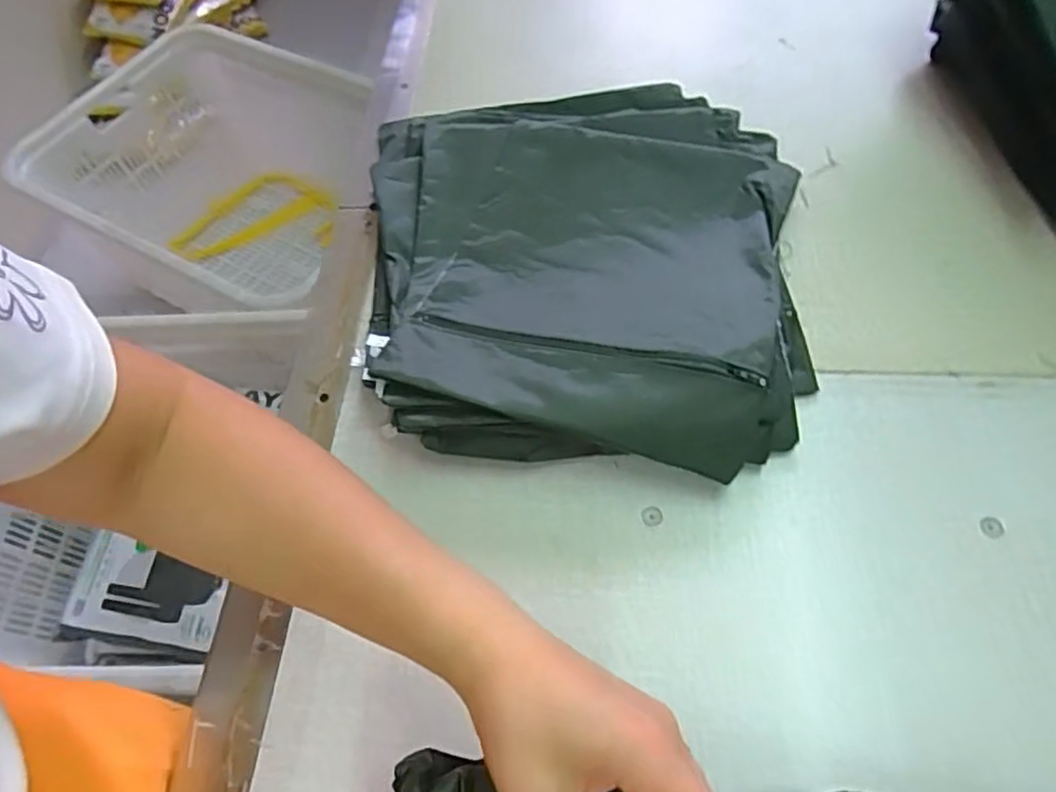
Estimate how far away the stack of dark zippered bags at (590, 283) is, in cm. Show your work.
Edges: (366, 362), (811, 362)
Physical size ~ 37.1 cm
Size in pixels = 811 - 366 = 445 px
Focal length ~ 650 px
Distance from the camera = focal length * physical size / size in pixels = 650 * 37.1 / 445 = 54.2 cm
